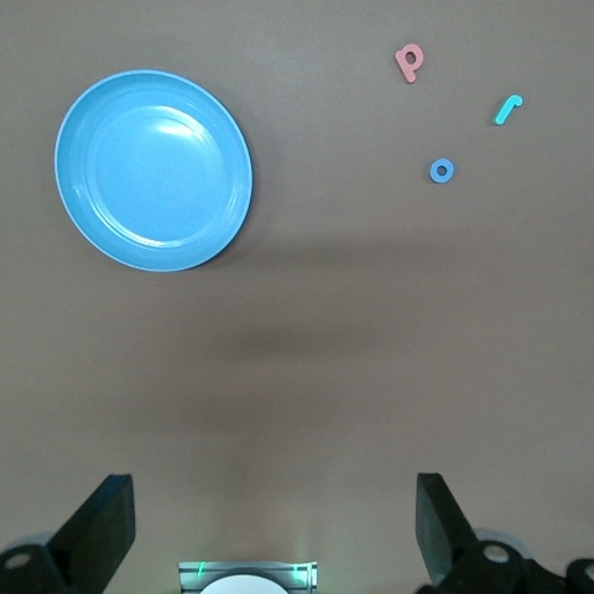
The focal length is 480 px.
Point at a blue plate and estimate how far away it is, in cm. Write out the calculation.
Location: (152, 161)
Opposite edges: (154, 71), (154, 270)
Span in pixels = 270 - 71 = 199 px
Physical span ~ 19.7 cm
Distance = focal length * physical span / span in pixels = 480 * 19.7 / 199 = 47.5 cm
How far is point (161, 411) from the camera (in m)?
0.592
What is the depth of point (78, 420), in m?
0.594
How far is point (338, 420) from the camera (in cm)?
60.3
